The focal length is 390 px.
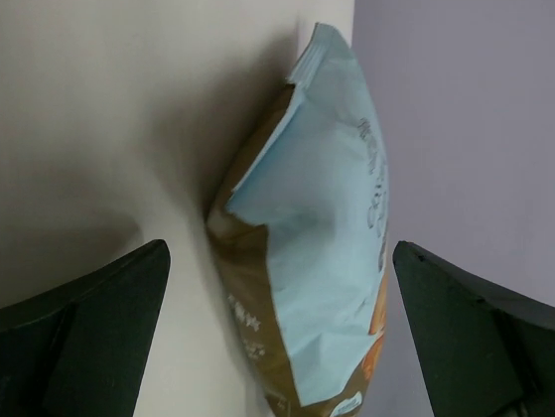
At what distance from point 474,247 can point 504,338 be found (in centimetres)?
44.6

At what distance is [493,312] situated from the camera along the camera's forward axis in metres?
0.081

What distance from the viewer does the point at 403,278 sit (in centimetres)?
14.0

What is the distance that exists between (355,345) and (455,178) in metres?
0.312

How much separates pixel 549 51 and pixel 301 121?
14.86 inches

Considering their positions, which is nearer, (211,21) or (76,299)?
(76,299)

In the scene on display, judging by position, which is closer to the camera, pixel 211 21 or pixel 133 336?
pixel 133 336

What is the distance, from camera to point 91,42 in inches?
4.82

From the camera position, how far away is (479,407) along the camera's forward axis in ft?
0.284

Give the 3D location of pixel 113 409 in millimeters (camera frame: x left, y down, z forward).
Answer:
(44, 54, 105)

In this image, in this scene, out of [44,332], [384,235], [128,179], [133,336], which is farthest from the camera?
[384,235]

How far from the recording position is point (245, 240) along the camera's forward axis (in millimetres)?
172

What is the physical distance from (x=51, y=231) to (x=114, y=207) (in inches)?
0.99

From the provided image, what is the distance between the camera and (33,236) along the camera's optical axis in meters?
0.114

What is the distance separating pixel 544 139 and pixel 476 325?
0.425 meters

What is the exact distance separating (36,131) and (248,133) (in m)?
0.127

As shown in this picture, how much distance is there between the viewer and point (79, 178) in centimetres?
12.6

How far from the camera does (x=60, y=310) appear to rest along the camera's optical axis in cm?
8.4

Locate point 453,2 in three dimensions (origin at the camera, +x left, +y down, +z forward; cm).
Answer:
(-19.6, -22.9, 41.8)

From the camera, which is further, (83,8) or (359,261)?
(359,261)

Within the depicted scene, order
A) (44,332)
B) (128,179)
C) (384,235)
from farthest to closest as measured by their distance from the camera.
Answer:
(384,235) > (128,179) > (44,332)

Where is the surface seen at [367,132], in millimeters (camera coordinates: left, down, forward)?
(-48, -40, 201)

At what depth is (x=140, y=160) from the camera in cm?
14.9
